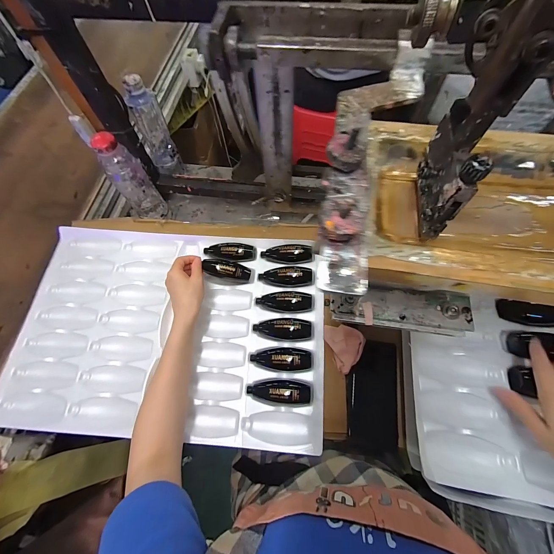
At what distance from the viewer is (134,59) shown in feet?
3.340

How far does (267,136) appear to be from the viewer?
1.386ft

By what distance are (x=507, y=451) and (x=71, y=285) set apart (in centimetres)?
74.5

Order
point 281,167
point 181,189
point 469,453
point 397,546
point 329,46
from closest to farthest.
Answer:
point 397,546
point 329,46
point 469,453
point 281,167
point 181,189

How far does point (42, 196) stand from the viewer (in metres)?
0.764

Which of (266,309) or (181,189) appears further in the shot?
(181,189)

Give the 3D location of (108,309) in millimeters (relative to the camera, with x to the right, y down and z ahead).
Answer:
(-319, 62, 505)

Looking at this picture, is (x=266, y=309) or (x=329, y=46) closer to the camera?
(x=329, y=46)

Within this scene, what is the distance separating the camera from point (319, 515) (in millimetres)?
240

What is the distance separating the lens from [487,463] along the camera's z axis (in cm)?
33.5

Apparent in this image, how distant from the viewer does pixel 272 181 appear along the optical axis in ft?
1.667

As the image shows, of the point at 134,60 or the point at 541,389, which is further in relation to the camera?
the point at 134,60

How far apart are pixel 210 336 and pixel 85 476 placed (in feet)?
1.839

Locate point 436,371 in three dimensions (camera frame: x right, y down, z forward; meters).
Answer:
(0.224, 0.133, 0.375)

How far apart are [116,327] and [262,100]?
1.486 feet

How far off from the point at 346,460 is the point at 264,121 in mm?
499

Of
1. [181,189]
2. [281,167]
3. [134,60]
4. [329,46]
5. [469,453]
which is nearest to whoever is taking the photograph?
[329,46]

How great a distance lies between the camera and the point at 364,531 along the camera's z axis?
0.231m

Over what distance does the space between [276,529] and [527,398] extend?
13.57 inches

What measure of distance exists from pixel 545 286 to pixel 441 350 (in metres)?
0.227

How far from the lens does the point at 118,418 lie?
483 millimetres

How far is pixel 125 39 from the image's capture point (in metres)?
1.106

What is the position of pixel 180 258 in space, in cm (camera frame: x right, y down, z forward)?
(-17.0, -3.2, 46.9)
